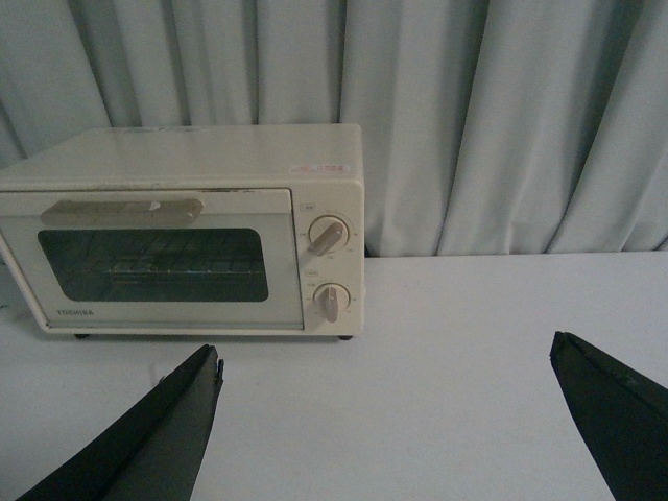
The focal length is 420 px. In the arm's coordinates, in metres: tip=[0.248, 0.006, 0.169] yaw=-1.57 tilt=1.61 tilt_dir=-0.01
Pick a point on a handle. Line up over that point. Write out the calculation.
Handle: at (120, 210)
Where the gripper would land: below the picture
Error right in the picture ≈ -0.191 m
Error up in the picture ≈ 0.251 m
Picture right, in the arm's axes = (cos(yaw), sin(yaw)) = (cos(-1.57), sin(-1.57)) = (0.001, -1.000)
Picture up, in the arm's axes = (-sin(yaw), cos(yaw)) = (1.000, 0.001)
Move = error right * picture right + error up * picture up = -0.191 * (0.001, -1.000) + 0.251 * (1.000, 0.001) = (0.251, 0.191) m
New position = tip + move = (0.248, 0.006) + (0.251, 0.191) = (0.499, 0.197) m
Length of the move = sqrt(0.251^2 + 0.191^2) = 0.315 m
Lined up to begin with (within 0.02 m)? 0.315 >= 0.02, so no
